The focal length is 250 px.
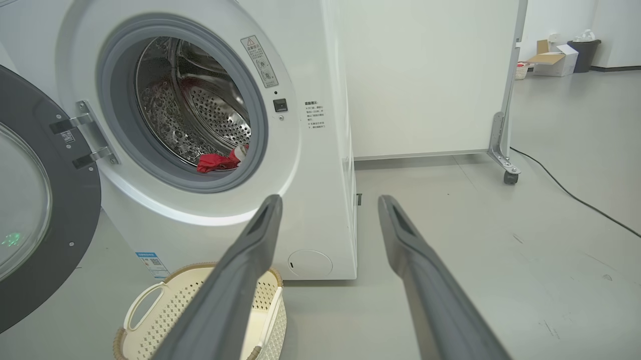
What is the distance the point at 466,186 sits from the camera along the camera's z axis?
88.2 cm

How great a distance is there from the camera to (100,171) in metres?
0.48

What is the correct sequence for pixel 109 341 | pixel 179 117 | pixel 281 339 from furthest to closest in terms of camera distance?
pixel 179 117 → pixel 109 341 → pixel 281 339

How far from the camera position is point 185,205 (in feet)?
1.70

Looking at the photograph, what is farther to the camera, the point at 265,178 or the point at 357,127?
the point at 357,127

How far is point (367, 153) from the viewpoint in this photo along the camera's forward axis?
1.03 meters

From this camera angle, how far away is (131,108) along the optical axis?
1.544ft

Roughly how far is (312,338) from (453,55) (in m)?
0.95

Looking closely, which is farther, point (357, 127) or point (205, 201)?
point (357, 127)

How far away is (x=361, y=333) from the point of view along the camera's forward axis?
49.1 cm

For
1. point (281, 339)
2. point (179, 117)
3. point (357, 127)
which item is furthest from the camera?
point (357, 127)

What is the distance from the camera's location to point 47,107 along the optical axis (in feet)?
1.25

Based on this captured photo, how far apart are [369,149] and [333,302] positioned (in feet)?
2.16

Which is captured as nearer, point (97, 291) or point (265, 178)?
point (265, 178)

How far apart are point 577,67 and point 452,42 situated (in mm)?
2470

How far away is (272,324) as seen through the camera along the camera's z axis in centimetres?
39.0

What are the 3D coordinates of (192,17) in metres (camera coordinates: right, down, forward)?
(-0.176, -0.254, 0.333)

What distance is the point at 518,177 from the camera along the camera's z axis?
82.2 cm

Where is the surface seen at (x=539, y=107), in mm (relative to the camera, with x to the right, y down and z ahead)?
(1395, -587, 1505)

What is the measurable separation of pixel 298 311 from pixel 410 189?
602 millimetres

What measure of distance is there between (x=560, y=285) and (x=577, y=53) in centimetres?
283.4

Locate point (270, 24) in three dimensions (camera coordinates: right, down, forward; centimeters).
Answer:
(-6.4, -22.8, 31.5)

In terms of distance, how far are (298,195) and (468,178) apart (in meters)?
0.77
